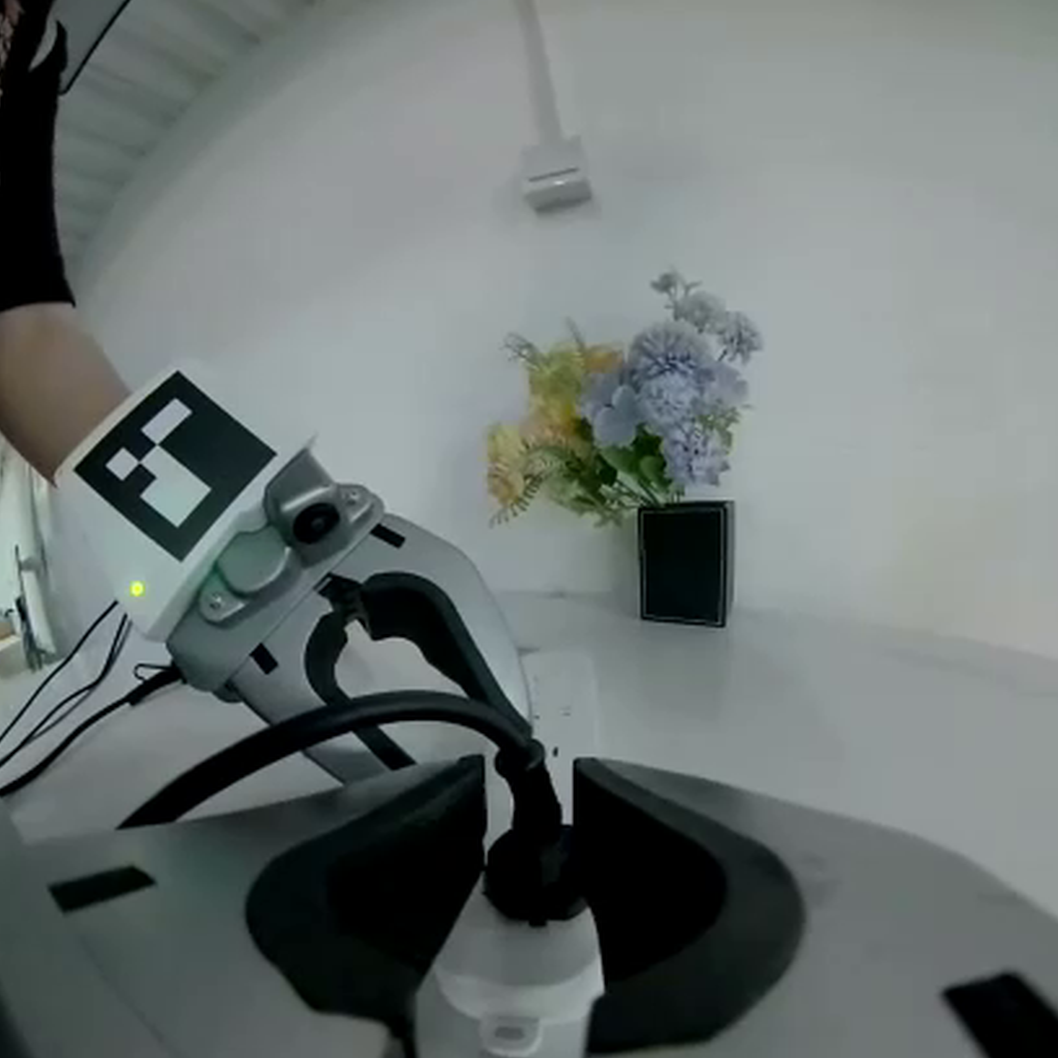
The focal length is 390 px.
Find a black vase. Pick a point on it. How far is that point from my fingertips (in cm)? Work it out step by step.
Where the fingertips would meet: pixel (498, 740), depth ~ 10.7 cm
Black vase: pixel (680, 564), depth ~ 37.3 cm
Forward = object depth - fingertip depth = 37.3 - 10.7 = 26.6 cm
Right of the fingertips ~ 16.4 cm
Down from the fingertips ~ -4.6 cm
Distance = sqrt(forward**2 + right**2 + down**2) = sqrt(26.6**2 + 16.4**2 + (-4.6)**2) = 31.6 cm
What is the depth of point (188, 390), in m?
0.12
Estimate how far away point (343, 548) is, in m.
0.16
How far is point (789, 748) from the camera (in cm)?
19.4
